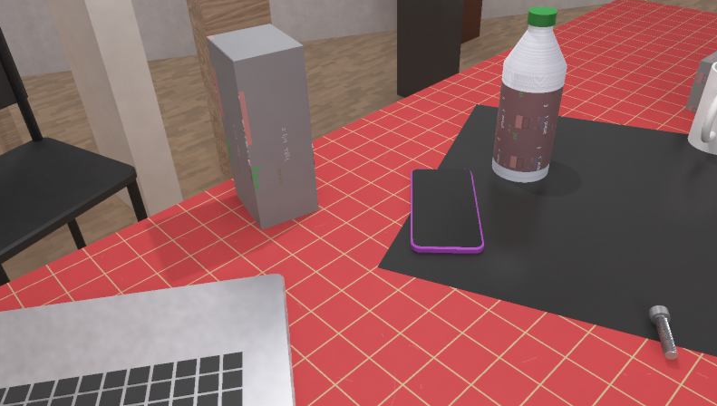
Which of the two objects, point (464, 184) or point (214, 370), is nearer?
point (214, 370)

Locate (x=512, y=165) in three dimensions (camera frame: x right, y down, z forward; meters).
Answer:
(0.187, -0.046, 0.687)

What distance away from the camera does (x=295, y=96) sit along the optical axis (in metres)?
0.573

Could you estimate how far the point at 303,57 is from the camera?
0.556 metres

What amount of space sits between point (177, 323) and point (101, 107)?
1.583 metres

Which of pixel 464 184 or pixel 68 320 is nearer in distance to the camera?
pixel 68 320

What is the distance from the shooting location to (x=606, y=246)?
590mm

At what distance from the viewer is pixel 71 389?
0.451m

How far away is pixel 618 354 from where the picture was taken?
1.563ft

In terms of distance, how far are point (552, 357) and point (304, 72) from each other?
35.0cm

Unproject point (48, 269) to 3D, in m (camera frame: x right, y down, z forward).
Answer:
(-0.327, 0.070, 0.593)

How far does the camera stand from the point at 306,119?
0.593m

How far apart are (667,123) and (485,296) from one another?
1.518ft

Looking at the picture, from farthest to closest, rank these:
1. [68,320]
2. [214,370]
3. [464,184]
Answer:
[464,184]
[68,320]
[214,370]

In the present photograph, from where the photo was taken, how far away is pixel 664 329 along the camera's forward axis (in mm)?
481

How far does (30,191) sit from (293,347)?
1.193 meters

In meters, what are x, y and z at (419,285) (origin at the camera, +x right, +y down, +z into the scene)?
(0.059, 0.080, 0.554)

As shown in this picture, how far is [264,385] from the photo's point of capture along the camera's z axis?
1.472 ft

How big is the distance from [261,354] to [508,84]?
0.400m

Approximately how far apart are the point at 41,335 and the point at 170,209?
214 mm

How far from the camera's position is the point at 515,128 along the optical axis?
2.164 feet

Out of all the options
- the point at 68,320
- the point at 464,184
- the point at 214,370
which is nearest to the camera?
the point at 214,370

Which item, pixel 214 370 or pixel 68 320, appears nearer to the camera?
pixel 214 370
